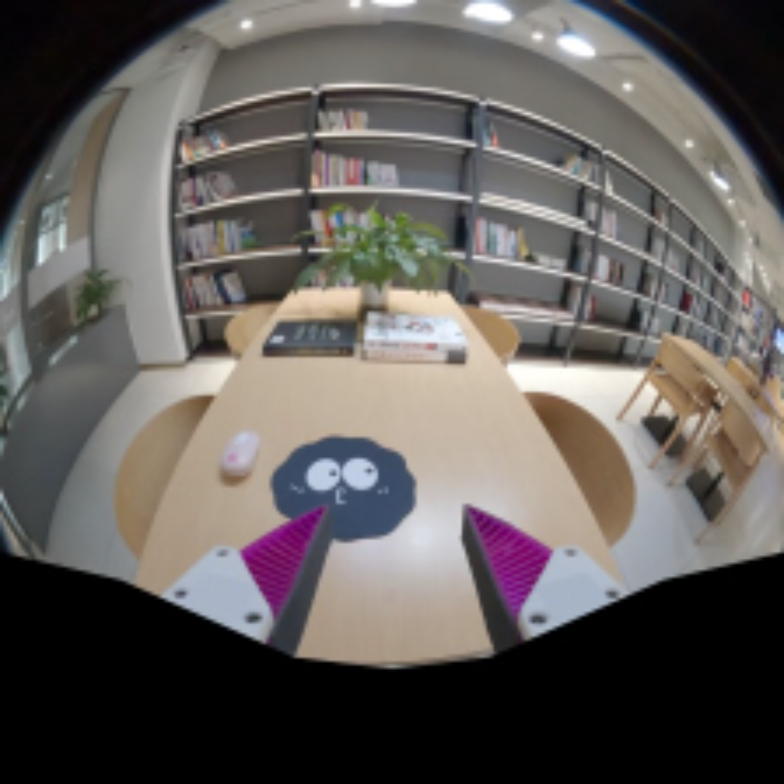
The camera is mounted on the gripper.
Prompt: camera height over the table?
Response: 14.8 in.

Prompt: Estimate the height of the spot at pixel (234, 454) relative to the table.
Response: 1.4 in.

